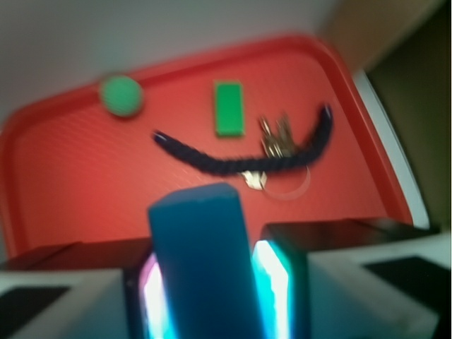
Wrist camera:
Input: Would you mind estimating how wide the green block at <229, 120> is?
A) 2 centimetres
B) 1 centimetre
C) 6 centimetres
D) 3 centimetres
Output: D
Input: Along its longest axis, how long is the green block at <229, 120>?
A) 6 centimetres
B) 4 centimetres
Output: A
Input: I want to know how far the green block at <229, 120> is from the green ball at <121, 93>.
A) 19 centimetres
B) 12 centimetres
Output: B
